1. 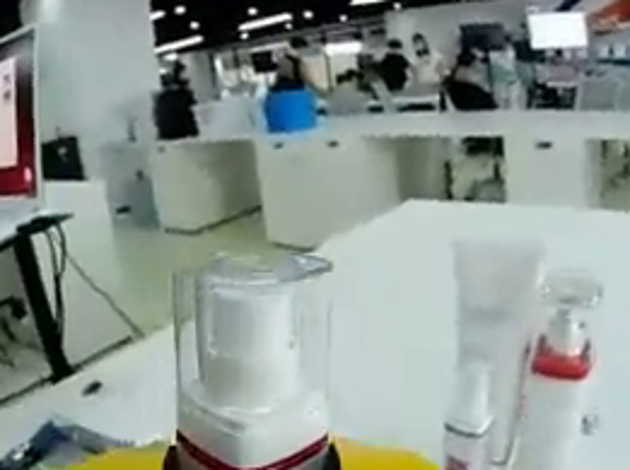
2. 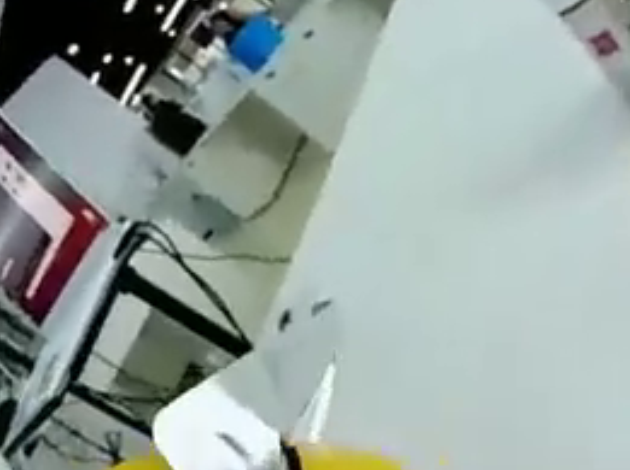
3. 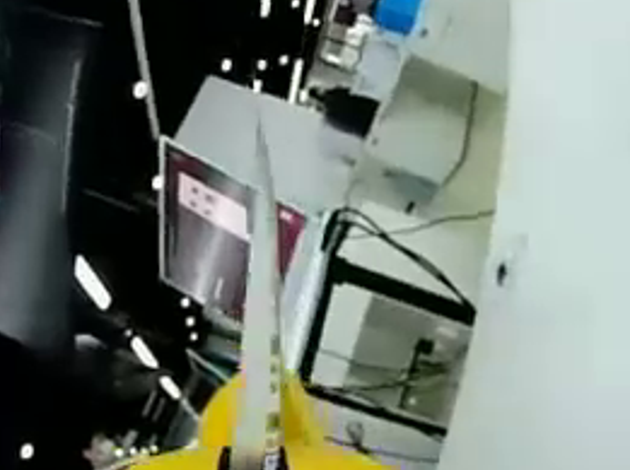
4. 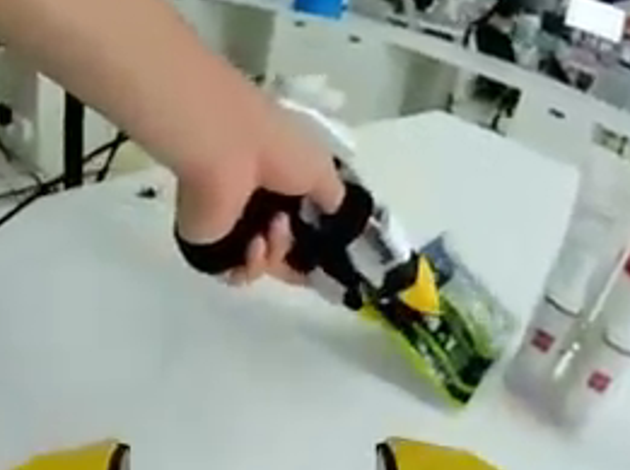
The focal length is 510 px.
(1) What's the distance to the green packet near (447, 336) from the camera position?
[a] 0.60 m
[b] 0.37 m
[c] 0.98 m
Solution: b
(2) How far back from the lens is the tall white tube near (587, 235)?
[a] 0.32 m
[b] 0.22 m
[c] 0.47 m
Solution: a
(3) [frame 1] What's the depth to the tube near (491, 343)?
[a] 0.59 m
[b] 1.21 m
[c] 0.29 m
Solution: c
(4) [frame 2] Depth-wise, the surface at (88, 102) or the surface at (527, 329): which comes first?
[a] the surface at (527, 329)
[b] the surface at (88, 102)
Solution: a
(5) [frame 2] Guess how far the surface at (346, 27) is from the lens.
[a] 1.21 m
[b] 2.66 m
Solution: b
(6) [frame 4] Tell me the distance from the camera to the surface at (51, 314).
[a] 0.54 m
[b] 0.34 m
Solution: b
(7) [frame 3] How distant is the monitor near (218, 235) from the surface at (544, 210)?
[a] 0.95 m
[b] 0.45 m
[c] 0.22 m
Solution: b
